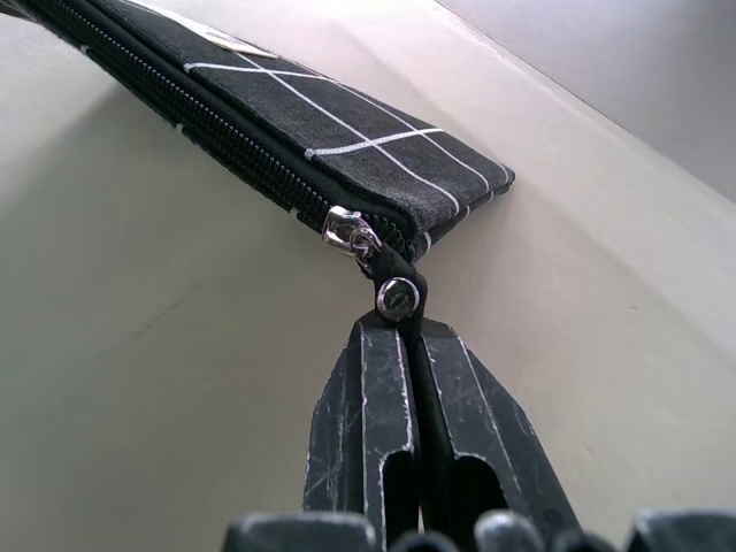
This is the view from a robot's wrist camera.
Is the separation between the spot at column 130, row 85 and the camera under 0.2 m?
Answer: Yep
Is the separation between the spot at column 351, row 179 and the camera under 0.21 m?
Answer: Yep
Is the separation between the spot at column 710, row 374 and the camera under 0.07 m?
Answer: Nope
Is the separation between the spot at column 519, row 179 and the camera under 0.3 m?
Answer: Yep
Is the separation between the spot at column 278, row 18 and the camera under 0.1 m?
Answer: Nope
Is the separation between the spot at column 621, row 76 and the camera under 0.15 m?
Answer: Nope
